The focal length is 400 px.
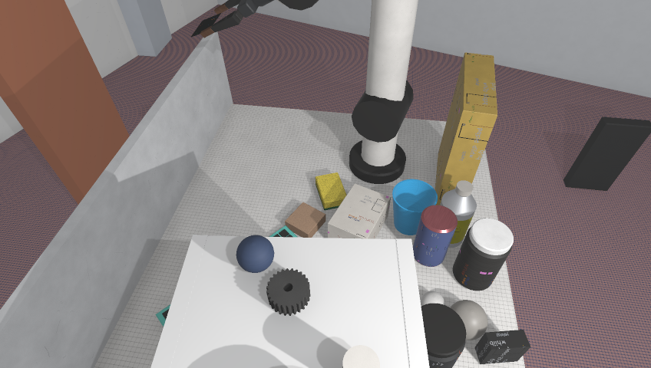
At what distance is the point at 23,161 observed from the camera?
2.200 m

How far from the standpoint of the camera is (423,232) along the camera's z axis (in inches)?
29.20

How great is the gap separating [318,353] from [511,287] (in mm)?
1515

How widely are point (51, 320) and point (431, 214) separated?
24.67 inches

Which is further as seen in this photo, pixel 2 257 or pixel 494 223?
pixel 2 257

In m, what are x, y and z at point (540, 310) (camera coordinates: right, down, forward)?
(0.849, 0.499, 1.580)

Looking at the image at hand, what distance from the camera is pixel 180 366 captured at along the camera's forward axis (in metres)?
0.366

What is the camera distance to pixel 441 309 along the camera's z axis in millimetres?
620

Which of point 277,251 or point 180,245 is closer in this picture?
point 277,251

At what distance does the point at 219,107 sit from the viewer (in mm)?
1099

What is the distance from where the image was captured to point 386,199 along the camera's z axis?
0.839 meters

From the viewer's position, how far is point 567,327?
60.24 inches

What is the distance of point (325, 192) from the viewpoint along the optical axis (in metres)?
0.904

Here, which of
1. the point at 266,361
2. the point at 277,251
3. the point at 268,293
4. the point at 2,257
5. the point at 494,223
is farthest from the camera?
the point at 2,257

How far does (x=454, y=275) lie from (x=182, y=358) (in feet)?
1.847

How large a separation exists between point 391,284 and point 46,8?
65.22 inches

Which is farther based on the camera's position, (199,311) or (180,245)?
(180,245)

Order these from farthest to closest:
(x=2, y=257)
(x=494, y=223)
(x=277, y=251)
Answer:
(x=2, y=257) > (x=494, y=223) > (x=277, y=251)

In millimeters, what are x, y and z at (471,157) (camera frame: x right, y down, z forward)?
(278, -50, 759)

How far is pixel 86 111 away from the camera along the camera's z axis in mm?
1691

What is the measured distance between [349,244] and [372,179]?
1.651ft

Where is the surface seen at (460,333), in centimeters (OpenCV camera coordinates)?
(20.0, 22.3, 59.4)

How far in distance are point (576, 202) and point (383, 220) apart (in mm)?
1557
